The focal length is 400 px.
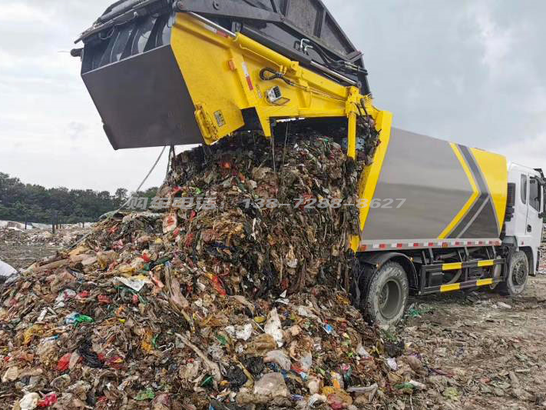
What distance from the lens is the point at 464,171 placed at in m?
5.89

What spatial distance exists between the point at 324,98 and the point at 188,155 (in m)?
1.78

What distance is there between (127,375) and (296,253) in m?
1.87

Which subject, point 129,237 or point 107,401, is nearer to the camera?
point 107,401

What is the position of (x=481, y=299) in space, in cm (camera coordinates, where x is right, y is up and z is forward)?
(362, -165, 708)

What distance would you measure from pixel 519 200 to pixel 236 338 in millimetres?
6266

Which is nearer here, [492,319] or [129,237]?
[129,237]

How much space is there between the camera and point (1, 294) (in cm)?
340

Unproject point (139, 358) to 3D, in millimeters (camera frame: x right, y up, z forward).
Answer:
(-882, -1008, 2644)

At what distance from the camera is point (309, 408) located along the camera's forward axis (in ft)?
8.90

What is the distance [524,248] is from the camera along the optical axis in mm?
7680

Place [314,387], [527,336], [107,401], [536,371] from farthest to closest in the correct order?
[527,336] → [536,371] → [314,387] → [107,401]

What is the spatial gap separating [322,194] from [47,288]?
2.64m

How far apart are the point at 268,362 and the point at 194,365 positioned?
562 mm

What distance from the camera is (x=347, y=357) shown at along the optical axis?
11.4ft

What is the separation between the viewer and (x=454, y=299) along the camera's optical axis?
6931 millimetres

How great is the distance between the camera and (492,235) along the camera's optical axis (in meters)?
6.75

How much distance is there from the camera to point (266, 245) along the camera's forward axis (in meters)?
3.68

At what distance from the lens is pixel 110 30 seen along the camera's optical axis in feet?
12.8

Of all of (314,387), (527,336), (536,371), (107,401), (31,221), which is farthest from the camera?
(31,221)

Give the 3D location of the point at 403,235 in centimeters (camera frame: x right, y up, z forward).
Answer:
(163, -38, 507)

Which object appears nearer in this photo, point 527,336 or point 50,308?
point 50,308

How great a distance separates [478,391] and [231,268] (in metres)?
2.41
